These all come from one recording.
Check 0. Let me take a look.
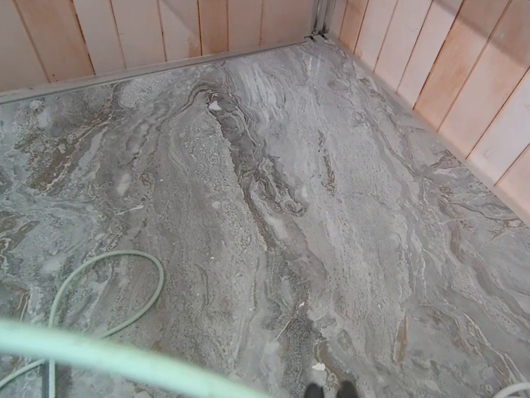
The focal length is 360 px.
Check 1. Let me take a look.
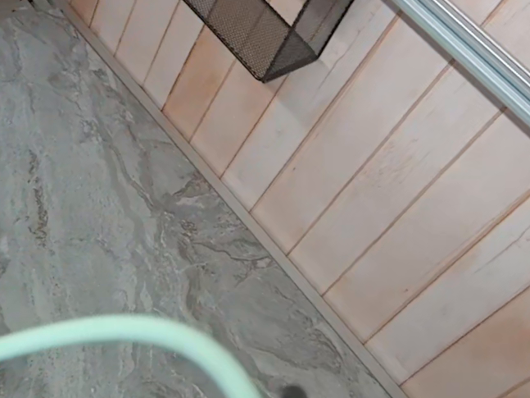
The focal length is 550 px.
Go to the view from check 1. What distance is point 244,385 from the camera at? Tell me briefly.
Roughly 3.5 inches.
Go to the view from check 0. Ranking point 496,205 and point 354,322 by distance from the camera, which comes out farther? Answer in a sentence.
The more distant is point 496,205.
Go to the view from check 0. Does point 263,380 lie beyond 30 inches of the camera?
no
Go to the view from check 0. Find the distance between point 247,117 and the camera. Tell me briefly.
About 22.1 inches from the camera.
